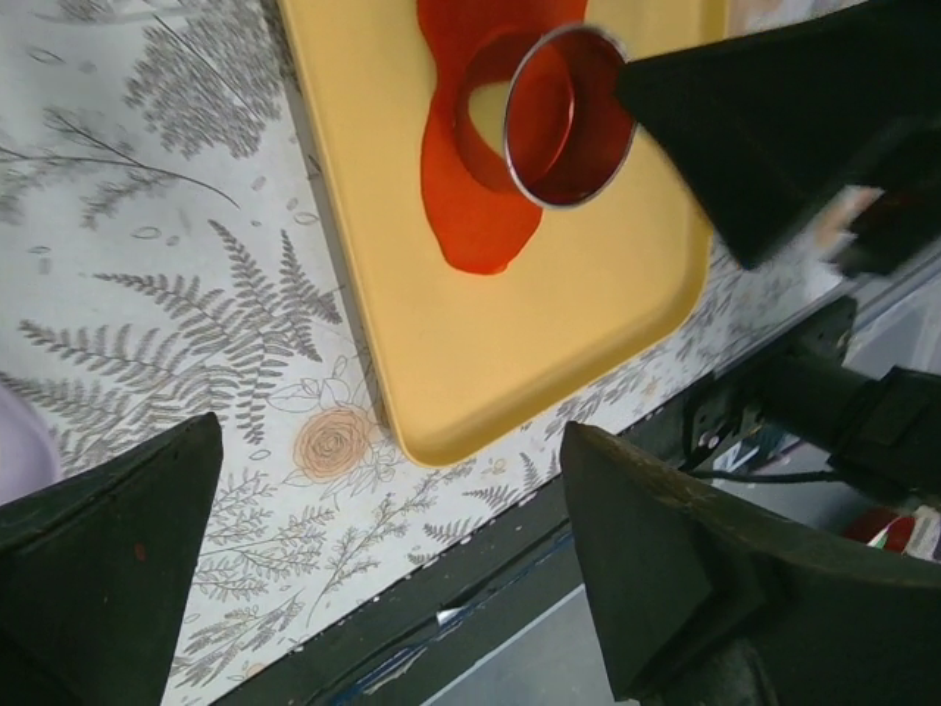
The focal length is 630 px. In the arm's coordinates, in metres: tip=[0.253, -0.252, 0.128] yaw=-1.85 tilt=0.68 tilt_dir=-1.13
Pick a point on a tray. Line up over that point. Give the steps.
Tray: at (488, 344)
Going straight down, the gripper lands at: (228, 291)
Offset right in the image: about 0.130 m
Offset up in the image: about -0.049 m
Image right, in the arm's axes = (cos(yaw), sin(yaw)) = (cos(-1.85), sin(-1.85)) = (-0.276, -0.961)
Image up, in the arm's axes = (-sin(yaw), cos(yaw)) = (0.961, -0.276)
Move = offset right * image right + offset up * image up = 0.130 * (-0.276, -0.961) + (-0.049) * (0.961, -0.276) = (-0.083, -0.111) m
Goal = tip + move = (0.253, -0.252) + (-0.083, -0.111) = (0.170, -0.363) m
Length of the move = sqrt((-0.083)^2 + (-0.111)^2) = 0.139 m
Lined up before the move (within 0.02 m)? 0.139 >= 0.02, so no
